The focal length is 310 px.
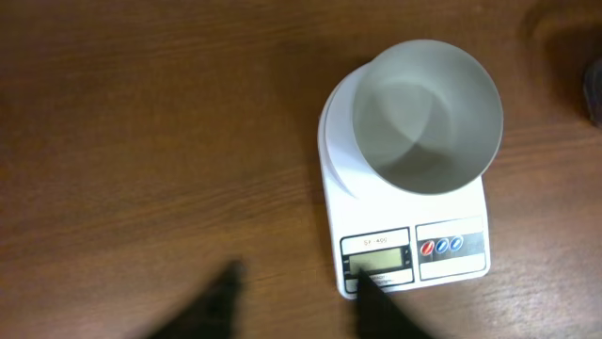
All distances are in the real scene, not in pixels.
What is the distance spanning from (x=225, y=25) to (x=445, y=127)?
239 millimetres

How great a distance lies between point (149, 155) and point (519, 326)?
1.365ft

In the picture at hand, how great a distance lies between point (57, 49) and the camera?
0.993 feet

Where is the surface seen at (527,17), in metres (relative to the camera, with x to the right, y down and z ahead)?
(0.250, -0.169, 0.334)

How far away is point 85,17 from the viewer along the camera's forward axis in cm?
30.6

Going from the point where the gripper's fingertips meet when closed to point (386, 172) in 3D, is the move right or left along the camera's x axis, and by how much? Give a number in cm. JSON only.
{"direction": "right", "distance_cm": 7.4}

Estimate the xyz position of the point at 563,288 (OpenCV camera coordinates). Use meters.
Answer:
(0.275, 0.124, 0.317)

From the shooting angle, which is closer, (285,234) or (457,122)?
(457,122)

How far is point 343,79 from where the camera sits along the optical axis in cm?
28.7

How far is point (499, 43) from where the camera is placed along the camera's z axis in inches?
13.00

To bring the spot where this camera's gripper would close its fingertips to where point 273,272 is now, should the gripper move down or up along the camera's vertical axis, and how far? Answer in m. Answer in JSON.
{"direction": "down", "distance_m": 0.067}

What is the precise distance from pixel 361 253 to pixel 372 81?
0.516ft

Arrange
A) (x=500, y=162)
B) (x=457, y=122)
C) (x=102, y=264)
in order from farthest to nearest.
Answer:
(x=500, y=162)
(x=102, y=264)
(x=457, y=122)

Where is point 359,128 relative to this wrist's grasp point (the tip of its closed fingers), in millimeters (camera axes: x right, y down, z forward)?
(52, -70, 175)

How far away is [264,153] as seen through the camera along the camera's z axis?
0.308 metres

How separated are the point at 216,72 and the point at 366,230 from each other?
0.215 metres

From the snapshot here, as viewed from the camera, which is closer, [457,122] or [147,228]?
[457,122]

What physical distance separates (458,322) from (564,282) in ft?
0.403

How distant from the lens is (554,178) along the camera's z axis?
0.324 meters

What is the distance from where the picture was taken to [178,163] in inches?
11.91

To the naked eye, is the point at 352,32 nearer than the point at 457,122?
No

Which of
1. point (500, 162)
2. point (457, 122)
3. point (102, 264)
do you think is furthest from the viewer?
point (500, 162)

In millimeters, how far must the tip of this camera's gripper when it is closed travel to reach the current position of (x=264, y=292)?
225

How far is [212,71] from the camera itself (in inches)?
12.22

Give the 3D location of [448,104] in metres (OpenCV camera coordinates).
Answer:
(0.131, -0.058, 0.272)

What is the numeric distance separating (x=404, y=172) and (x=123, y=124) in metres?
0.274

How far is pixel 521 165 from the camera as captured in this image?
322 millimetres
